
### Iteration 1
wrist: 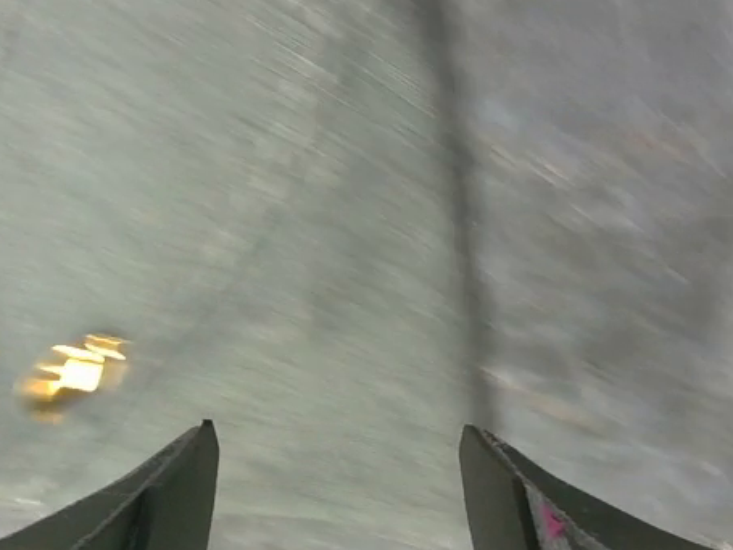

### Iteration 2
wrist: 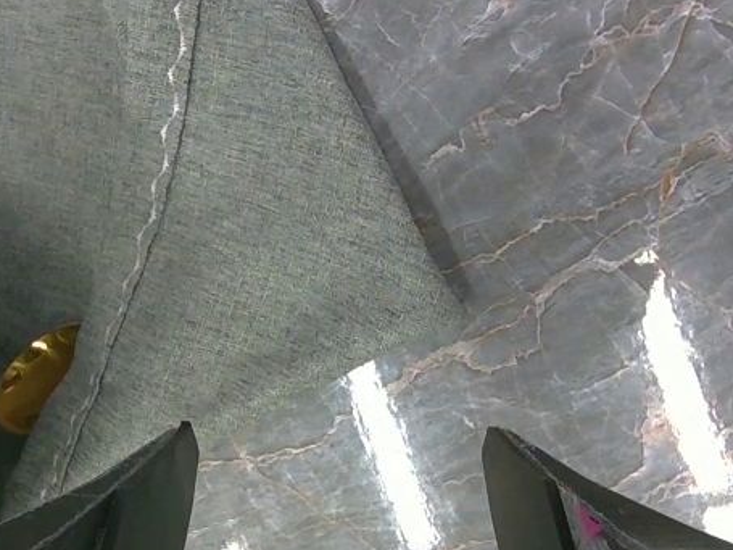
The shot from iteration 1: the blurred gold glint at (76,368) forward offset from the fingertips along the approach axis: 115 mm.
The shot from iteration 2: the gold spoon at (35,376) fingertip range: 199 mm.
